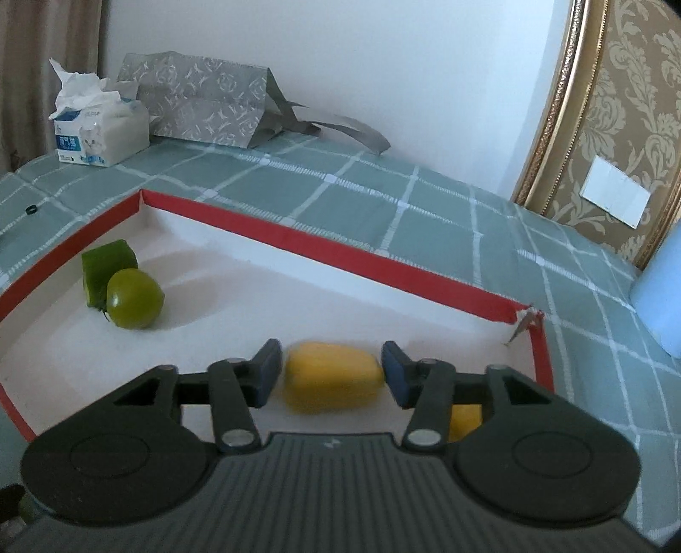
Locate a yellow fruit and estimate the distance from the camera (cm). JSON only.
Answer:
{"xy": [334, 379], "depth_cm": 14.0}

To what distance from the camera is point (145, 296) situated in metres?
0.15

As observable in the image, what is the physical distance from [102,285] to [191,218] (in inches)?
3.58

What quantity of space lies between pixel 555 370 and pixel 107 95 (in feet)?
1.85

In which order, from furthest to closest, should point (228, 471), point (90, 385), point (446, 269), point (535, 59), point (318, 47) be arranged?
1. point (318, 47)
2. point (535, 59)
3. point (446, 269)
4. point (90, 385)
5. point (228, 471)

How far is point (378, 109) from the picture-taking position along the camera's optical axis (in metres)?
0.59

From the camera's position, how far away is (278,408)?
5.80 inches

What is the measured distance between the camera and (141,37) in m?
0.62

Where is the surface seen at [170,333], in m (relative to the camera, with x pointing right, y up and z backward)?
(-0.093, -0.037, -0.166)

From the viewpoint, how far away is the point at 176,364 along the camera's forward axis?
0.15 m

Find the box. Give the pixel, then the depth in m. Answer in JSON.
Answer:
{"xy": [323, 250], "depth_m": 0.213}

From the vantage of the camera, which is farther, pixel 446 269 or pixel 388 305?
pixel 446 269

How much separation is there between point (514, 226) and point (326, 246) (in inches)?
12.22

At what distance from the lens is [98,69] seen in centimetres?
70.6

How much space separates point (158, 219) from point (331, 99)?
51.9 cm

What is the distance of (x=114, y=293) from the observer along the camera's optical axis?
0.15m

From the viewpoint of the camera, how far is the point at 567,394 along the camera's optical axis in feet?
0.58

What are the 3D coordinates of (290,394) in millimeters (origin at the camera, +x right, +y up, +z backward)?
(-19, -58, -140)

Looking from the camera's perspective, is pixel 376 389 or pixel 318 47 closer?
pixel 376 389
